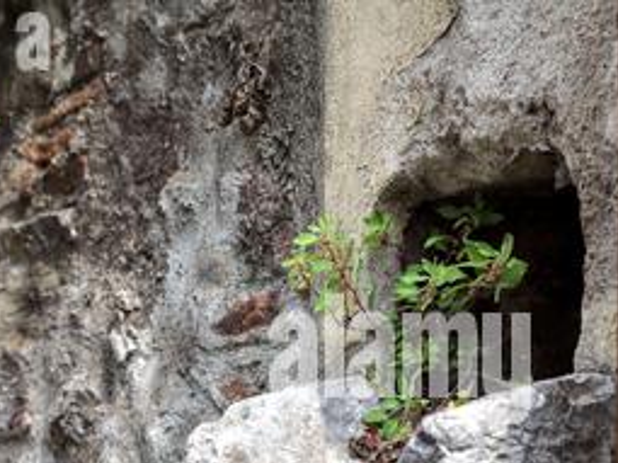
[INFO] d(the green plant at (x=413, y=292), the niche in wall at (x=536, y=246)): 0.132 m
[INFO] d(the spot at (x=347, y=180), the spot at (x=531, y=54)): 0.168 m
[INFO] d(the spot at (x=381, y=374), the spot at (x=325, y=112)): 0.193 m
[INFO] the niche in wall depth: 1.037 m
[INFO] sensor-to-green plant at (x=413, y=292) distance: 0.935 m
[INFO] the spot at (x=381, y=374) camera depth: 0.996 m
